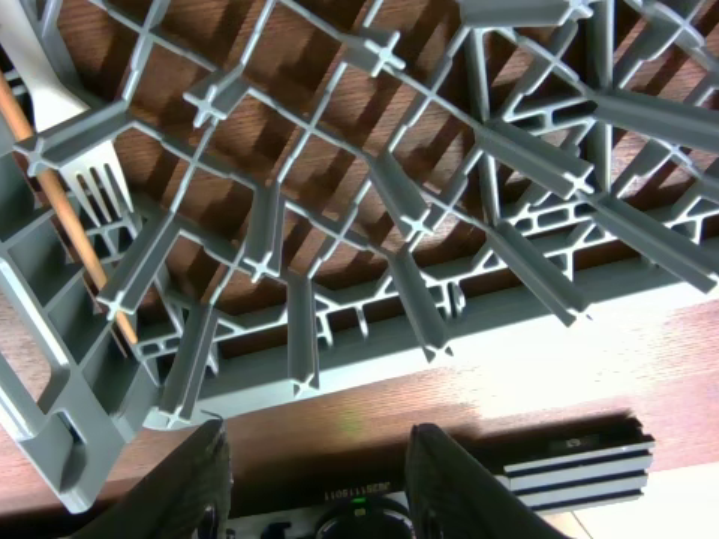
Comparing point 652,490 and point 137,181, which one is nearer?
point 137,181

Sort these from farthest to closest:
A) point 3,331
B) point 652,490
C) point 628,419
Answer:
point 652,490 > point 628,419 > point 3,331

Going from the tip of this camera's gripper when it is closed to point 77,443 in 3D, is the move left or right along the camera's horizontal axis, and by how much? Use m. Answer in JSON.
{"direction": "left", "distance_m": 0.114}

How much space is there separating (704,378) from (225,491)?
36.2cm

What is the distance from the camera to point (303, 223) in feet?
0.833

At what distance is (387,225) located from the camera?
0.850ft

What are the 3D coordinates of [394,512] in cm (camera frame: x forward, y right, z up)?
(31.5, 2.2, -15.7)

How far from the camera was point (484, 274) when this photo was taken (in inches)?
11.01

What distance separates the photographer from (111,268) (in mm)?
239

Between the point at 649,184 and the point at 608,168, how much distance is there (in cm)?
4.1

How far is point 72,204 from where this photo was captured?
0.702 feet

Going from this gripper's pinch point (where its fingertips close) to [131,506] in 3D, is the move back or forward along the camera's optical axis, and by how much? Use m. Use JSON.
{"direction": "back", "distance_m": 0.036}

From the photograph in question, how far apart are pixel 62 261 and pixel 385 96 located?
17.5 centimetres

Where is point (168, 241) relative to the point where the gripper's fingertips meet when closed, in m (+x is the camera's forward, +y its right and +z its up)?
(0.116, -0.077, 0.047)

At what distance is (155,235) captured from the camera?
0.662ft

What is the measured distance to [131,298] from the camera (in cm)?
16.3

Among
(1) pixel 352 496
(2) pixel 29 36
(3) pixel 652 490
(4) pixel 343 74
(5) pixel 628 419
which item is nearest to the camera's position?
(2) pixel 29 36

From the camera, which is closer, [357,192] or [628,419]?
[357,192]

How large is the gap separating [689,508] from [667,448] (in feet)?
0.268

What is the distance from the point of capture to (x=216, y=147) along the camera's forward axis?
0.230 metres

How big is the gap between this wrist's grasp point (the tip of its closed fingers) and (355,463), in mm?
270

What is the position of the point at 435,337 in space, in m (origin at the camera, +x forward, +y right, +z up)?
(0.187, 0.028, -0.026)

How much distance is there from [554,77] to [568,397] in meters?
0.214

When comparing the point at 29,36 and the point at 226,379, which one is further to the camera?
the point at 226,379

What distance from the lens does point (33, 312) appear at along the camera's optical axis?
0.188 m

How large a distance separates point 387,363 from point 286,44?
0.165 metres

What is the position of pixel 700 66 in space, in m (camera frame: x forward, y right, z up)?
(0.243, 0.161, 0.097)
